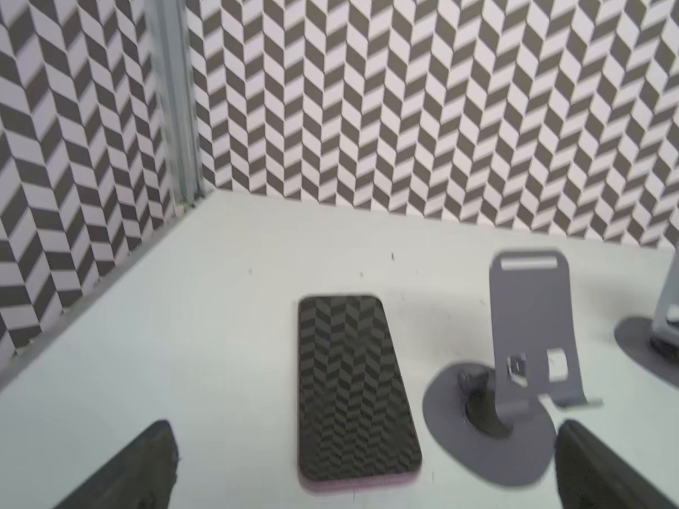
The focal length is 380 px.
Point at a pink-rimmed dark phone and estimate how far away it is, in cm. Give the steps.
Pixel: (352, 391)
Endpoints: (346, 295), (361, 485)
Apparent size = √((361 - 346)² + (485 - 295)²) = 191 px
Actual size ≈ 14.3 cm
Depth = focal length × actual size / apparent size = 380 × 14.3 / 191 = 28.5 cm
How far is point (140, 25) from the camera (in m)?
0.425
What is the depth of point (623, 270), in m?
0.434
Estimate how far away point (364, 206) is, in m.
0.547
